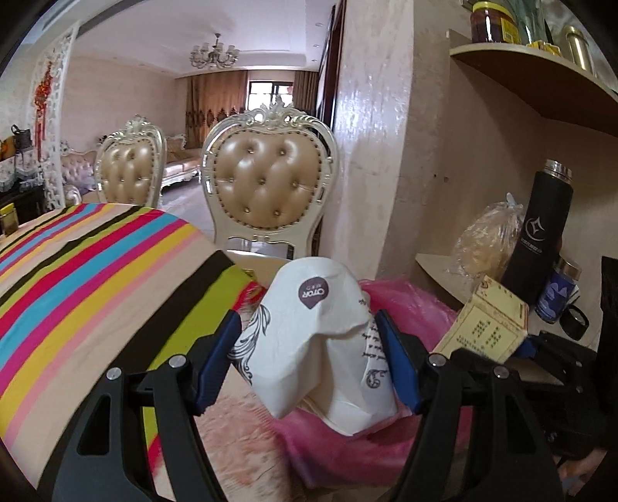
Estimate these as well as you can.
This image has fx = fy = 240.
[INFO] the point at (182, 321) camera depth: 22.9 centimeters
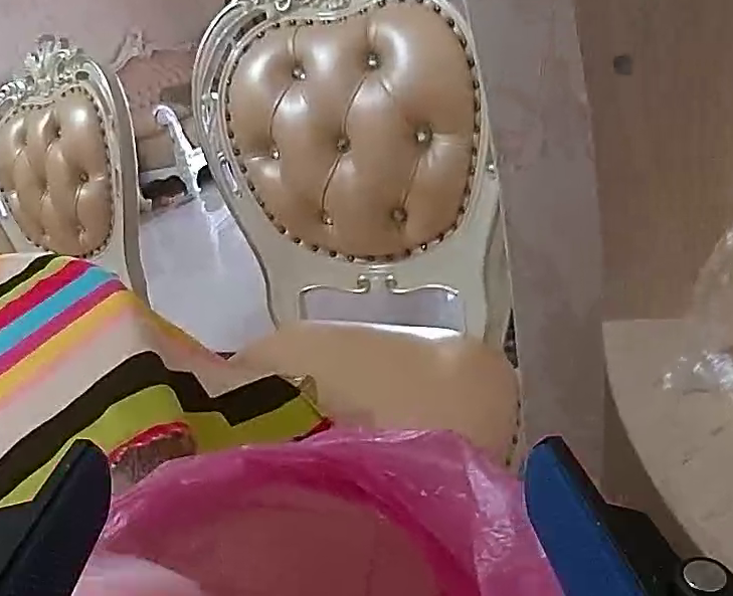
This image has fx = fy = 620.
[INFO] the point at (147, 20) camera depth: 455.7 centimeters
